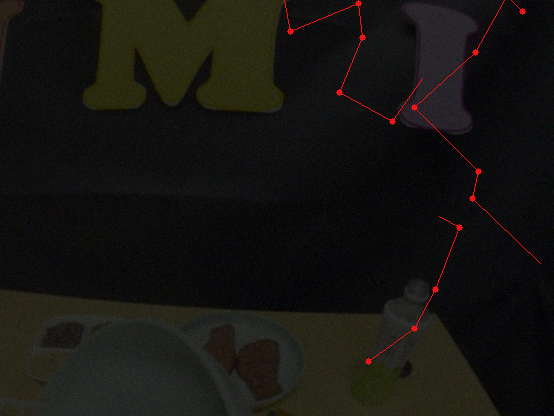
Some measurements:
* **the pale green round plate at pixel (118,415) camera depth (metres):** 0.181
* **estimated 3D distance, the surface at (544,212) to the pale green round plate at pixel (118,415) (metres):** 0.944
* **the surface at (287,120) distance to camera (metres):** 0.652
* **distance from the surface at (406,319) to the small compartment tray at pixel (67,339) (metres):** 0.493
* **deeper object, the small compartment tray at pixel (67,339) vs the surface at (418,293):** small compartment tray at pixel (67,339)
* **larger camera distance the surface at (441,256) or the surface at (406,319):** surface at (441,256)
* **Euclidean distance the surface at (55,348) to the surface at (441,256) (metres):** 0.773
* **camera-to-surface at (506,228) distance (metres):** 0.769
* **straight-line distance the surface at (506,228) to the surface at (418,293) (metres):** 0.516
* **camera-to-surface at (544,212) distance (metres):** 0.756
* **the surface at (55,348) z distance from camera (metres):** 0.475
